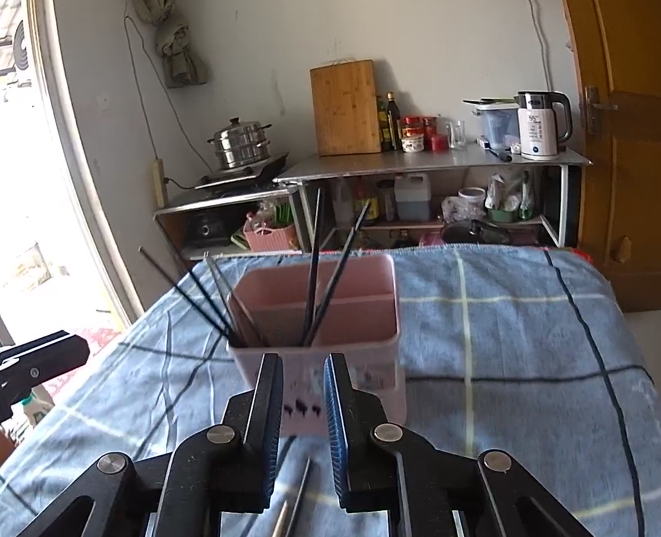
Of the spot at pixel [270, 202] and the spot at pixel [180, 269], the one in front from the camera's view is the spot at pixel [270, 202].
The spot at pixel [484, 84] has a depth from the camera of 134 cm.
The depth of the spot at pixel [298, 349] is 28 cm.
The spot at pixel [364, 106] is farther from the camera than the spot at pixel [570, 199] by 32 cm.
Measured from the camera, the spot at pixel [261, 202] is 150 cm away.
